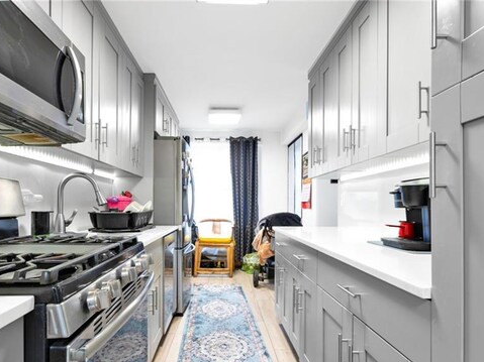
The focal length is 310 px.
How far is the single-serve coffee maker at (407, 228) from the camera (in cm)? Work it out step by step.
Edge pixels: (406, 179), (406, 250)
Physical size ≈ 33.1 cm
Apparent size = 250 − 179 = 71 px
Depth = focal length × physical size / apparent size = 310 × 33.1 / 71 = 144.5 cm
